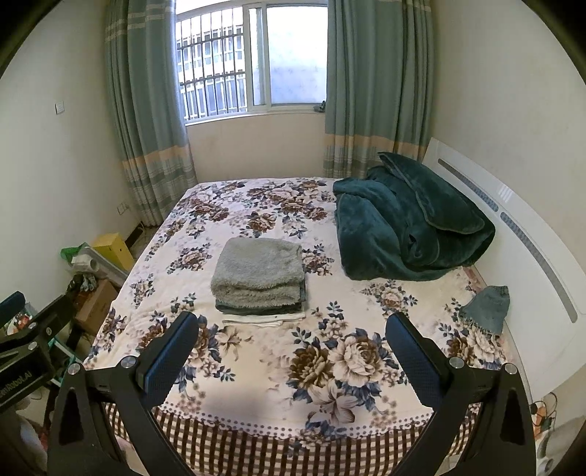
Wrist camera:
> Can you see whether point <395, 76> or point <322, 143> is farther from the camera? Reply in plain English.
Point <322, 143> lies farther out.
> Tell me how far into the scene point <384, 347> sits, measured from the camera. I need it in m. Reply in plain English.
The camera is 0.683 m from point <384, 347>.
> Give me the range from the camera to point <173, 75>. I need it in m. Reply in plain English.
I'd say 1.213 m.
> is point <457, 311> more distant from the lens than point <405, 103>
nope
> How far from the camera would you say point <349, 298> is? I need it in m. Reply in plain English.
Looks like 0.859 m.
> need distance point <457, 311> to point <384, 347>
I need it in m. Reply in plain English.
My estimate is 0.410 m.
